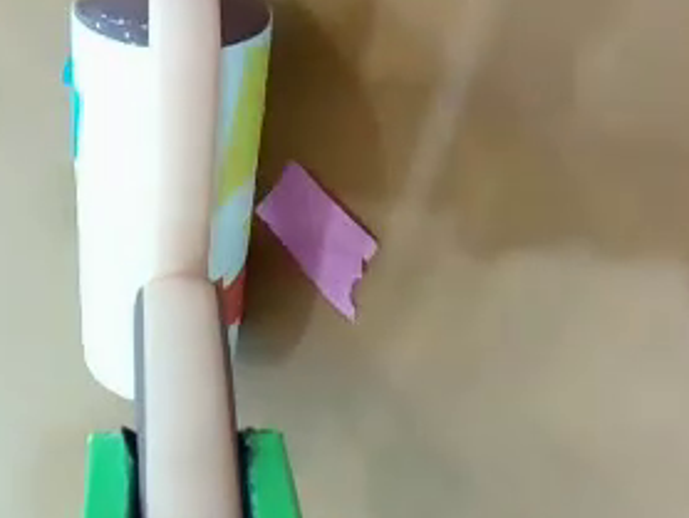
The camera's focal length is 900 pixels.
I want to know how far point column 152, row 78 is from the camera. -> Around 148 mm
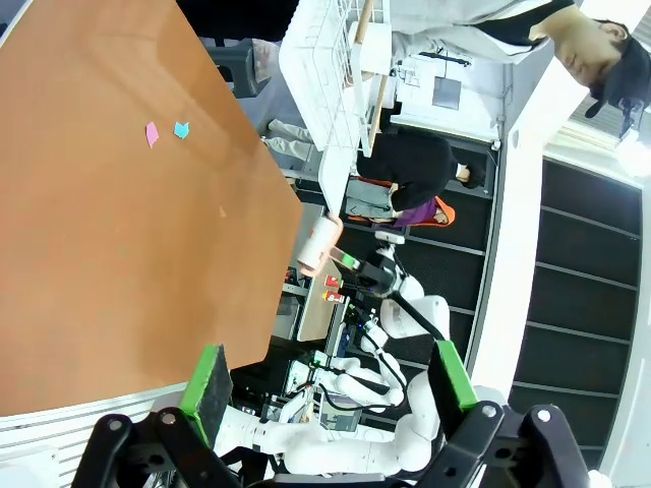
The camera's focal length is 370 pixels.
I want to know how far point column 176, row 303 is from the camera. -> Around 649 mm
